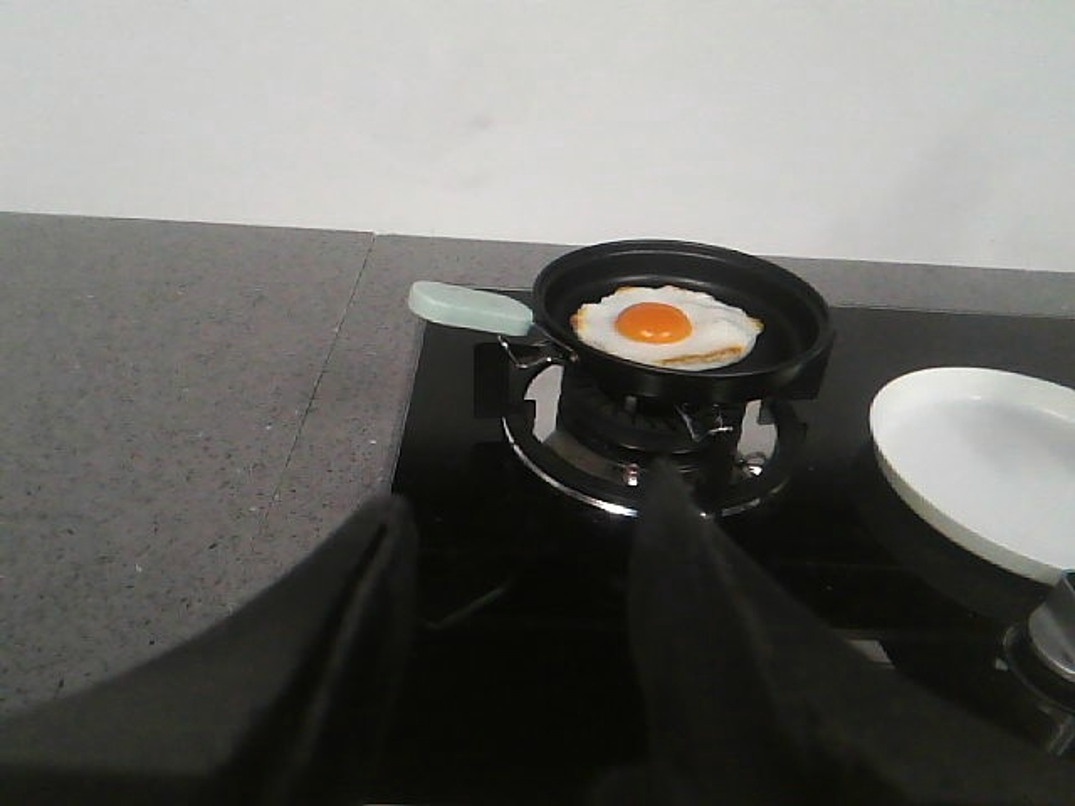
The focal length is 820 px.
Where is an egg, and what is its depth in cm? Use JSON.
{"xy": [669, 326], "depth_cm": 45.2}
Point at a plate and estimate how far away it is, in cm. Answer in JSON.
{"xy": [971, 440], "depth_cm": 50.6}
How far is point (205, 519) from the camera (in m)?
0.419
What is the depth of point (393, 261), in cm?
68.0
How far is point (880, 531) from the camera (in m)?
0.440
